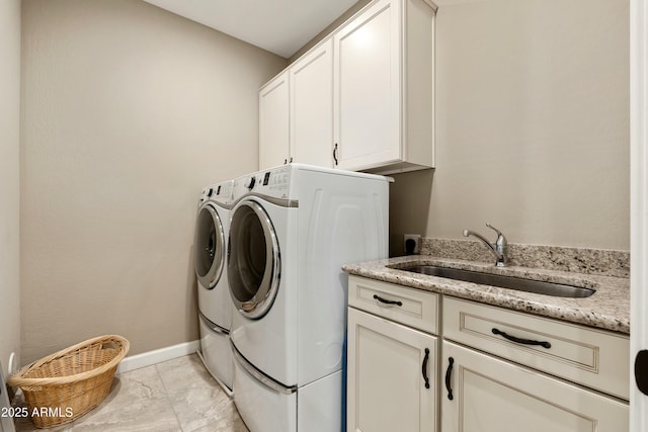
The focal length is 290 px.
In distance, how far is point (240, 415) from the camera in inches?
62.1

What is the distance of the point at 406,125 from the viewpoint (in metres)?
1.55

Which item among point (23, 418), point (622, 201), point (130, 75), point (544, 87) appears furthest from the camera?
point (130, 75)

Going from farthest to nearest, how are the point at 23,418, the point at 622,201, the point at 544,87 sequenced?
the point at 23,418, the point at 544,87, the point at 622,201

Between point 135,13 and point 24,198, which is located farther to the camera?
point 135,13

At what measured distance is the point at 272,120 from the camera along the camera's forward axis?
2.53 m

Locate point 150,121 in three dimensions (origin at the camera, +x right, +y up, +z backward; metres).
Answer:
(-1.29, 0.70, -2.17)

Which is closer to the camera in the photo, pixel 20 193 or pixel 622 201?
pixel 622 201

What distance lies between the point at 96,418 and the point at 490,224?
2.32 m

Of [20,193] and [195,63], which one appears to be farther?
[195,63]

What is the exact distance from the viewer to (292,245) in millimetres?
1230

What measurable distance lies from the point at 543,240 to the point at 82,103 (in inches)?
110

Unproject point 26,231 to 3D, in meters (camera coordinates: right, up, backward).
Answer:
(-1.81, -0.09, -1.78)

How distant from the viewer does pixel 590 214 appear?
1198 mm

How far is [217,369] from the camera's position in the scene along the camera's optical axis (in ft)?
6.24

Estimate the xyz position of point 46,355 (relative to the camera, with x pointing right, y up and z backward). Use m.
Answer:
(-1.73, -0.87, -1.82)

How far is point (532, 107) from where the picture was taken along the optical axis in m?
1.36

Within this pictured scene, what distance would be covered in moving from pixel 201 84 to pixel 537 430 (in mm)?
2805

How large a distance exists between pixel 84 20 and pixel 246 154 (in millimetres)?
1355

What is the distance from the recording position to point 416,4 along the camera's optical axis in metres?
1.60

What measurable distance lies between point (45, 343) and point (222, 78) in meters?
2.27

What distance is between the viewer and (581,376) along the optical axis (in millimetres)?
710

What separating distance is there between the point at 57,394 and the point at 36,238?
934 mm
